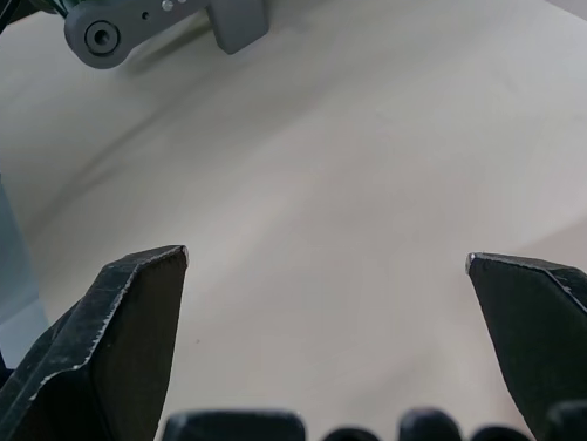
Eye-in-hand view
Operator: I'm trying to figure out if the point at [318, 54] or the point at [584, 321] is closer to the camera. Which?
Robot: the point at [584, 321]
Operator: Which has more distance from the camera: the point at [116, 146] or the point at [562, 360]?
Robot: the point at [116, 146]
Operator: What's the camera depth reading for the point at [72, 25] in millimetres? Roughly is fine.
Robot: approx. 258 mm
